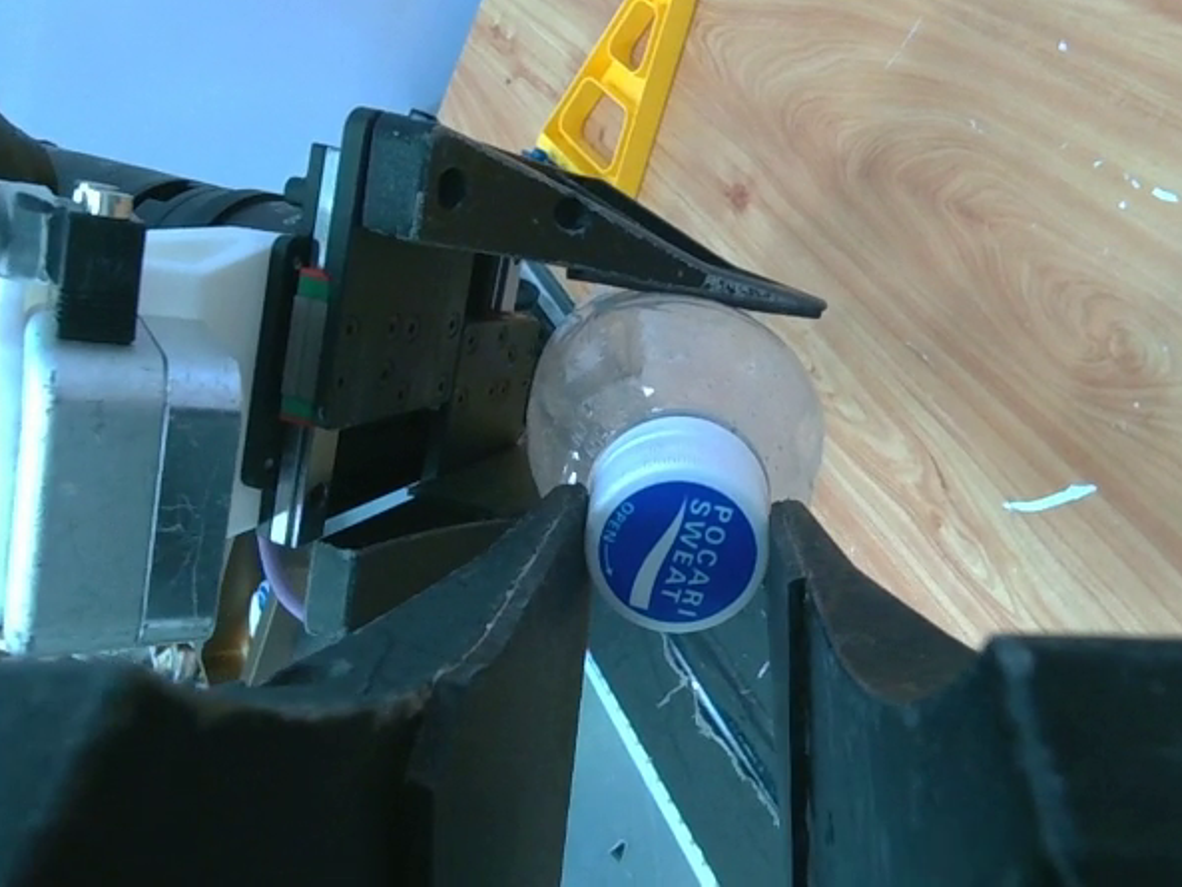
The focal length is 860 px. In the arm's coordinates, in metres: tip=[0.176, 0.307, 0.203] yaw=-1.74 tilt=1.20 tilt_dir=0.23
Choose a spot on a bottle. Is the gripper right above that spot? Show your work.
Bottle: pixel (638, 367)
Spot straight below the gripper: (1105, 519)
Error right in the image ≈ -0.023 m
Error up in the image ≈ 0.029 m
Image right, in the arm's axes = (cos(yaw), sin(yaw)) = (cos(-1.74), sin(-1.74)) = (-0.168, -0.986)
Image up, in the arm's axes = (-sin(yaw), cos(yaw)) = (0.986, -0.168)
Move = error right × image right + error up × image up = -0.023 × (-0.168, -0.986) + 0.029 × (0.986, -0.168) = (0.032, 0.018) m
New position = tip + move = (0.176, 0.307) + (0.032, 0.018) = (0.208, 0.325) m
Distance to move = √(0.032² + 0.018²) = 0.037 m
Lined up (within 0.02 m)? 0.037 ≥ 0.02, so no
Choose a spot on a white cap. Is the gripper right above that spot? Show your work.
White cap: pixel (678, 489)
Spot straight below the gripper: (1105, 519)
Error right in the image ≈ 0.016 m, after correcting for the viewing angle (in raw pixels, the point is left of the landing spot)
Error up in the image ≈ 0.002 m
Image right, in the arm's axes = (cos(yaw), sin(yaw)) = (cos(-1.74), sin(-1.74)) = (-0.168, -0.986)
Image up, in the arm's axes = (-sin(yaw), cos(yaw)) = (0.986, -0.168)
Move = error right × image right + error up × image up = 0.016 × (-0.168, -0.986) + 0.002 × (0.986, -0.168) = (-0.001, -0.016) m
New position = tip + move = (0.176, 0.307) + (-0.001, -0.016) = (0.175, 0.291) m
Distance to move = √((-0.001)² + (-0.016)²) = 0.016 m
Lined up (within 0.02 m)? 0.016 < 0.02, so yes
